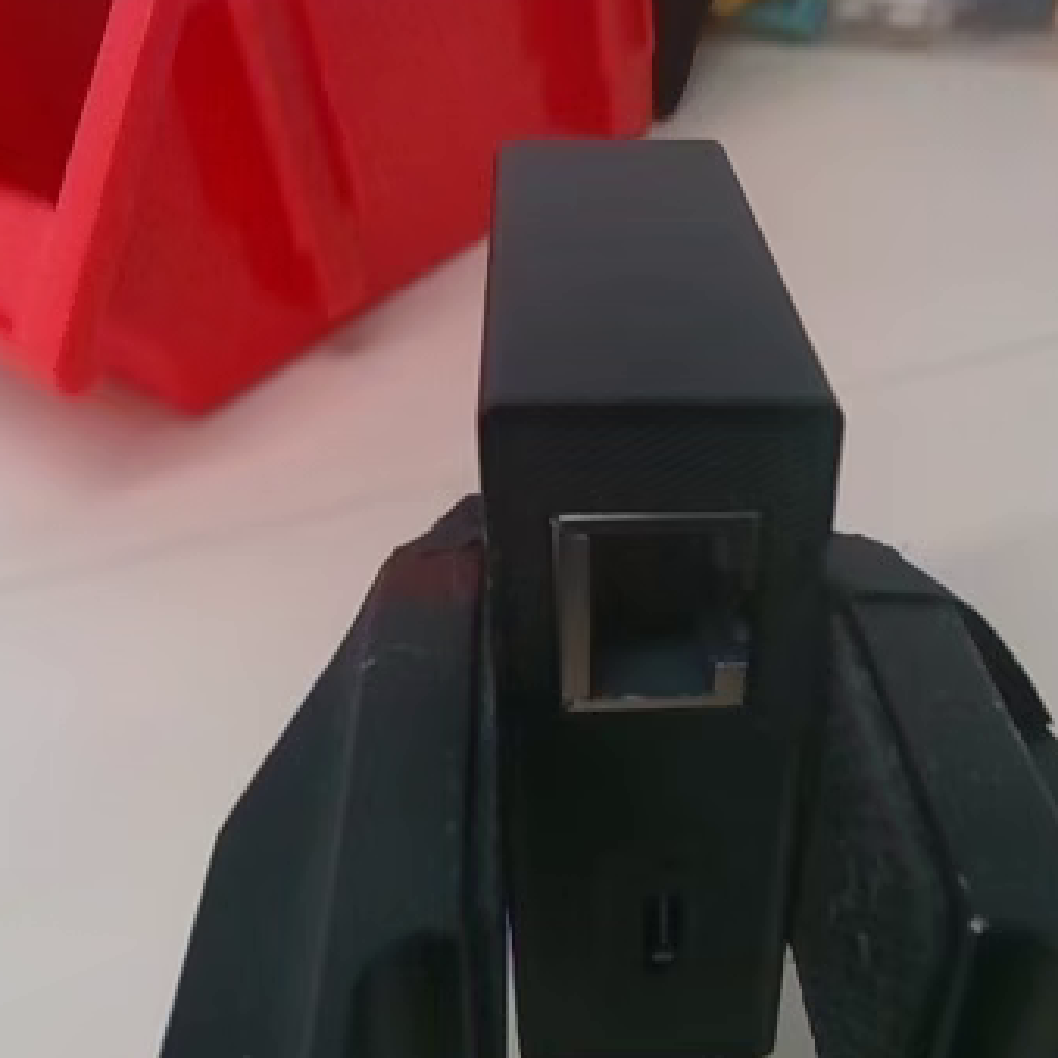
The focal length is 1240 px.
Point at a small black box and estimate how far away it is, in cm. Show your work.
Position in the image: (653, 441)
Edge pixels: (488, 603), (822, 603)
Apparent span = 822 - 488 = 334 px
Real span ≈ 1.9 cm
Depth = focal length × real span / apparent span = 1240 × 1.9 / 334 = 7.1 cm
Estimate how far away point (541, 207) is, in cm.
9.5
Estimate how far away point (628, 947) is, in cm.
8.3
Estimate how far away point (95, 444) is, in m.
0.237
